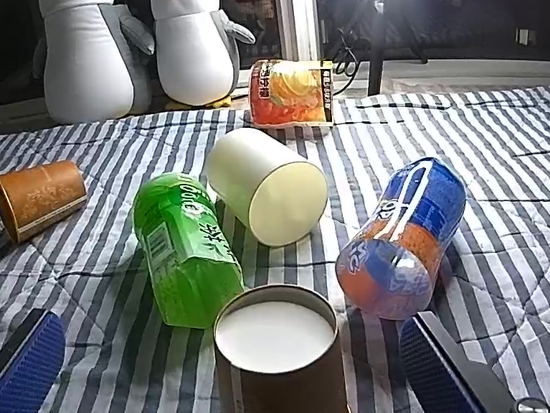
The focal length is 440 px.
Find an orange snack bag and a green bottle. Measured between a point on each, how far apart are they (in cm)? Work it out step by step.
Orange snack bag: pixel (285, 93), depth ≈ 50.5 cm
Green bottle: pixel (193, 271), depth ≈ 27.3 cm
Difference in the image plane ≈ 18.5 cm
Depth difference = 50.5 - 27.3 = 23.2 cm
Total distance = √(difference in the image plane² + depth difference²) = √(18.5² + 23.2²) = 29.7 cm
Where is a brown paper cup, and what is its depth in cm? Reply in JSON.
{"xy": [31, 200], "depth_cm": 39.8}
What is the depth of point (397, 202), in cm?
28.8
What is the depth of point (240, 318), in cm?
19.4
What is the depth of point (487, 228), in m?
0.336
